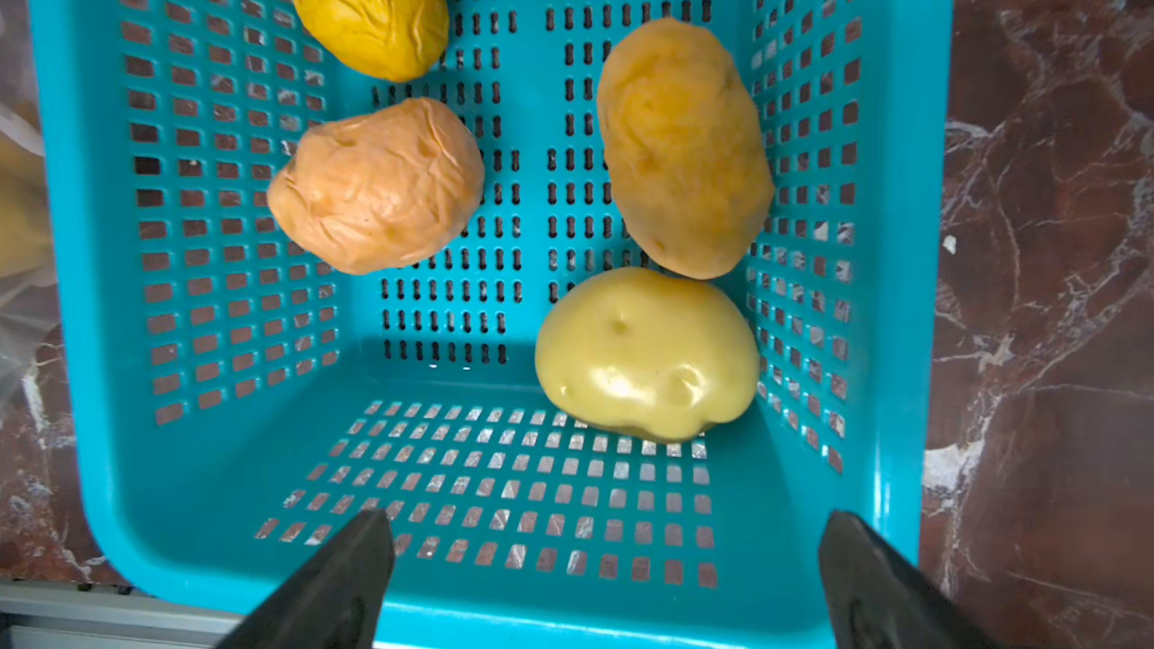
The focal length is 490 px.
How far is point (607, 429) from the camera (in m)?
0.207
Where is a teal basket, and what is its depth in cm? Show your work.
Pixel: (601, 634)
Opposite edges: (55, 248), (936, 248)
Span in pixels = 936 − 55 = 881 px
Actual span ≈ 26.3 cm
Depth = focal length × actual span / span in pixels = 490 × 26.3 / 881 = 14.6 cm
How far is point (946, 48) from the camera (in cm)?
11.8
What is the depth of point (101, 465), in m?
0.165
